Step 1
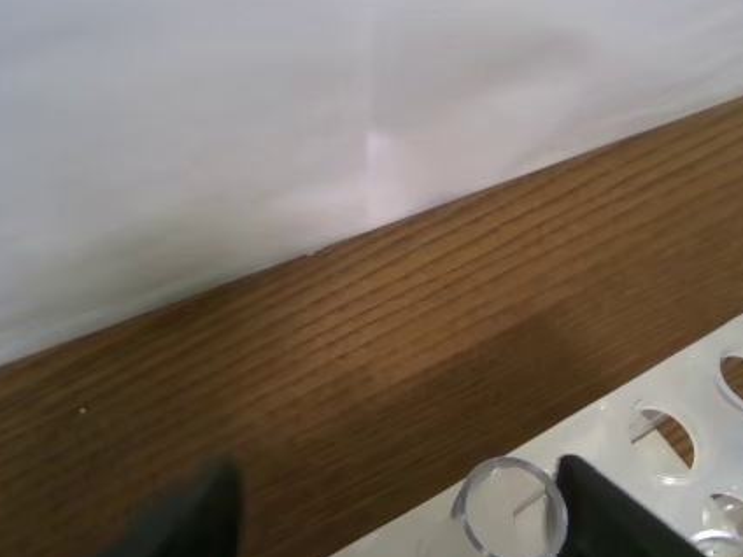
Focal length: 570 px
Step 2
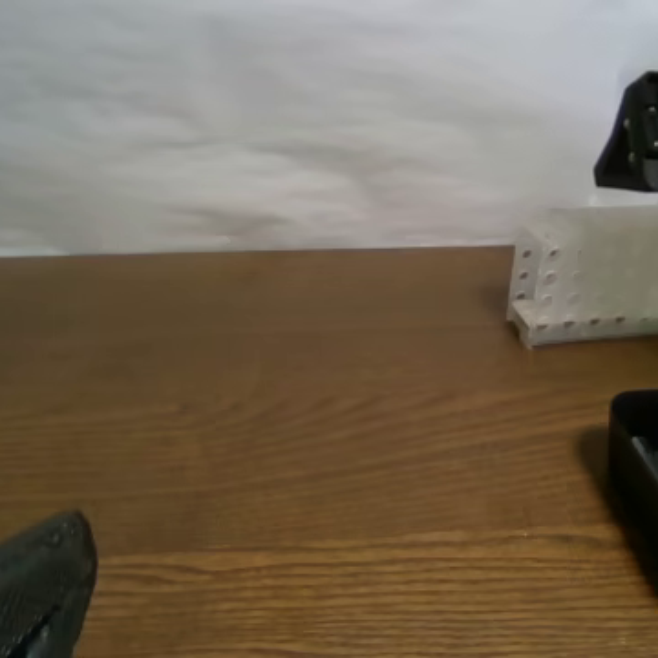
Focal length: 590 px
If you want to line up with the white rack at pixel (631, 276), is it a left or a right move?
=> Right
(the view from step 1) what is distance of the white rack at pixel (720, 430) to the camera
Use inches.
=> 5.1 inches
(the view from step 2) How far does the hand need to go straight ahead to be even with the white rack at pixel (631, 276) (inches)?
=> 14.6 inches
